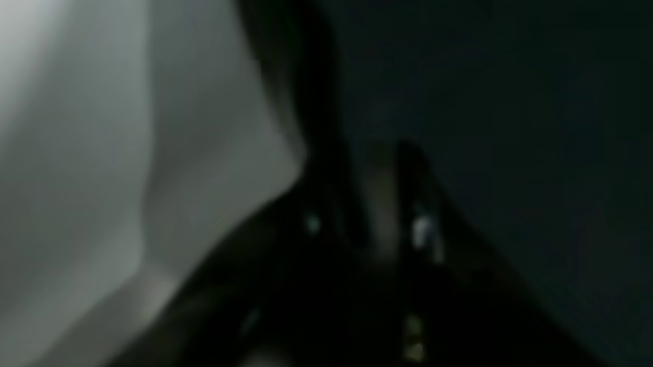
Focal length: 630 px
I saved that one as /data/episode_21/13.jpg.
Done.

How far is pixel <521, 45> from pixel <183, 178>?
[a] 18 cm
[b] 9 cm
b
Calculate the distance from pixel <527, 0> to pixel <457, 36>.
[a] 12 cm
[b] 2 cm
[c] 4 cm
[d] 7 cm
b
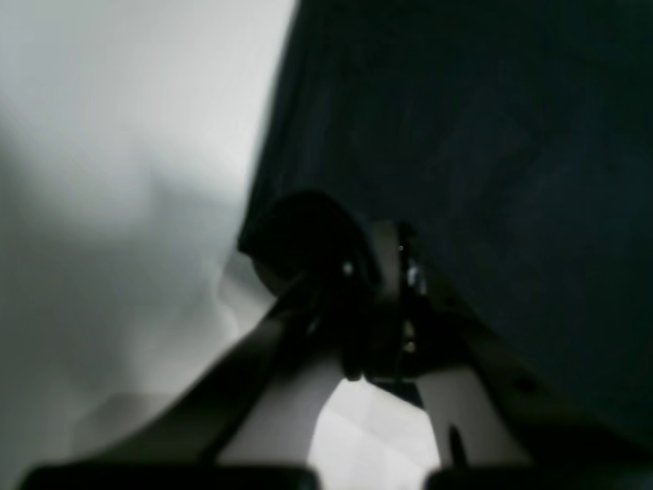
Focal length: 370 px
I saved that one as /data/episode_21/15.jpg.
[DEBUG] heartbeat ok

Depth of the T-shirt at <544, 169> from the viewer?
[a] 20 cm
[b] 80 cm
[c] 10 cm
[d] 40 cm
a
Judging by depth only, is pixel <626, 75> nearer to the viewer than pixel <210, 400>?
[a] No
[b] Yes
a
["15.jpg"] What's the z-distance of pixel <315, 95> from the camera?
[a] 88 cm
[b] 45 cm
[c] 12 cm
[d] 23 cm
d
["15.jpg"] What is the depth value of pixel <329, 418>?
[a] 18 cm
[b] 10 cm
a
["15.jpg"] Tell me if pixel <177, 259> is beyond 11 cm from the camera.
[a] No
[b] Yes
b
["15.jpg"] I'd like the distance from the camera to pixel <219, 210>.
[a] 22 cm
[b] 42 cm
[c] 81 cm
a
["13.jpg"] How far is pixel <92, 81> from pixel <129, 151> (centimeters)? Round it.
2 cm
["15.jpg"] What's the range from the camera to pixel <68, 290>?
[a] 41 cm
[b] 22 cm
b
